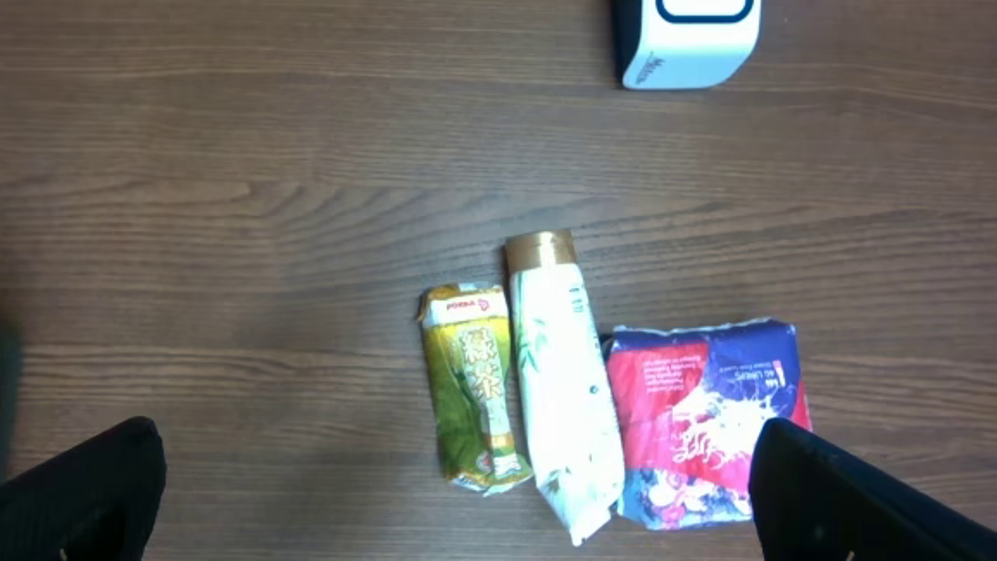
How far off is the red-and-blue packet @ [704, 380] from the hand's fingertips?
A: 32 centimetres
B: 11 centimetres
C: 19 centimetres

A

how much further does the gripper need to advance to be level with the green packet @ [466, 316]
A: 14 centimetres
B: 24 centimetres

B

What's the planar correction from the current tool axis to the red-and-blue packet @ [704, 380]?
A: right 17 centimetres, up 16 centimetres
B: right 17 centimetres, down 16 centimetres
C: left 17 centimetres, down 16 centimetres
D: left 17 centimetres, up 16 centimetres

B

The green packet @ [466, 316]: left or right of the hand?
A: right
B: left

A

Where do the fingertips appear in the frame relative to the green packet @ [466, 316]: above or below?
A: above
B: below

B

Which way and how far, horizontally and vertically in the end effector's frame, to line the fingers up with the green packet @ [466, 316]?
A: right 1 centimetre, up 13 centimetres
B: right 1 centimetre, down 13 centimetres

B

